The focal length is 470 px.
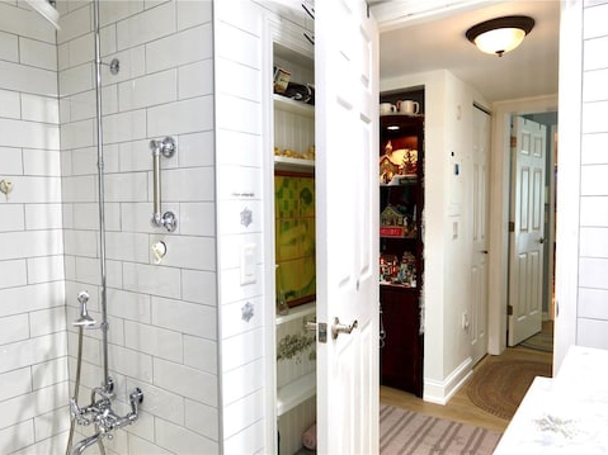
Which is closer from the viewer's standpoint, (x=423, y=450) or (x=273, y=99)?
(x=273, y=99)

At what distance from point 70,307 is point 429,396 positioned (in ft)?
7.91

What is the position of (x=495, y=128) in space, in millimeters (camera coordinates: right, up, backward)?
(1629, 845, -4088)

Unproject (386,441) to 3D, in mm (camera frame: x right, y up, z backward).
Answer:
(469, -1228, -2713)

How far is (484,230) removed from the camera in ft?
13.1

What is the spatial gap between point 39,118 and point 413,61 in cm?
214

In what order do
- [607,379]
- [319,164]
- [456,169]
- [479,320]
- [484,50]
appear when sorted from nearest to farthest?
1. [607,379]
2. [319,164]
3. [484,50]
4. [456,169]
5. [479,320]

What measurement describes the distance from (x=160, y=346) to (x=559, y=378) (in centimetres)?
124

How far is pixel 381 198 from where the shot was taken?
353 centimetres

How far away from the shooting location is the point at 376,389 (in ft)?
6.79

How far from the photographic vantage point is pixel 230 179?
1.50 metres

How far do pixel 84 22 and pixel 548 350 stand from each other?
14.3 feet

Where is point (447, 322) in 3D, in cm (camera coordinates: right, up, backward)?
(98, -65, -328)

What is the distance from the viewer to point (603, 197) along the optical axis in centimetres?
145

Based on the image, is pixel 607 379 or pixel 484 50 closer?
pixel 607 379

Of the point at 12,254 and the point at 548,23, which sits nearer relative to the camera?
the point at 12,254

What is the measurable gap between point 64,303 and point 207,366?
2.93 feet

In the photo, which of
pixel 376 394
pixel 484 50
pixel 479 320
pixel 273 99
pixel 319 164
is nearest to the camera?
pixel 319 164

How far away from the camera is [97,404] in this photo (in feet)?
5.91

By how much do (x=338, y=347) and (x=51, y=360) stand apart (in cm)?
133

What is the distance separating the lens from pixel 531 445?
2.68 ft

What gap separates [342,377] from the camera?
5.00 feet

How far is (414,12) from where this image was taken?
1812 millimetres
